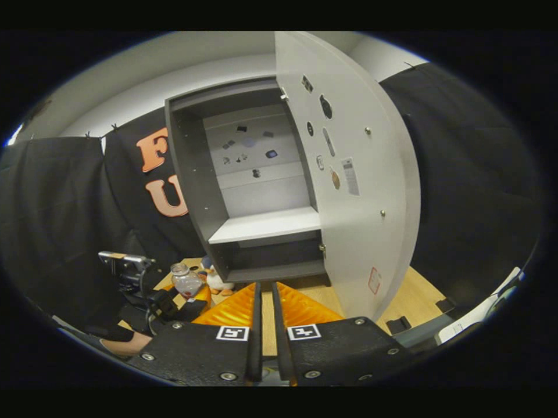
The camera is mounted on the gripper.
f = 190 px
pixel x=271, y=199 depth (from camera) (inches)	33.8
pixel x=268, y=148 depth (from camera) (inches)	31.0
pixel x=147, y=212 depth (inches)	37.1
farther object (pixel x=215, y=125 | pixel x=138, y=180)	pixel x=138, y=180
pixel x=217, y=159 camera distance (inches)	30.9
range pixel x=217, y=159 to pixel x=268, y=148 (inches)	9.6
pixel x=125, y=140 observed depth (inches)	32.2
